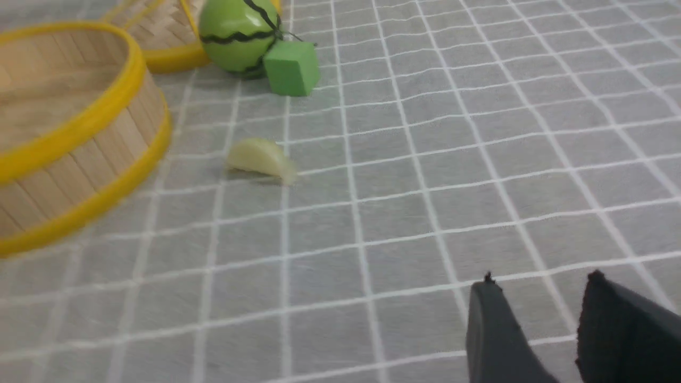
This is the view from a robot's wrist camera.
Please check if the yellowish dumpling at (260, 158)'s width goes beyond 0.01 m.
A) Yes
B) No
A
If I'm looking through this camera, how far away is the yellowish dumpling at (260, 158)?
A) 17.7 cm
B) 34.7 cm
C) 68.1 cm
B
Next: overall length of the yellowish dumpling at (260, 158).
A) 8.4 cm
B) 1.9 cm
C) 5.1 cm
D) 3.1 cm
C
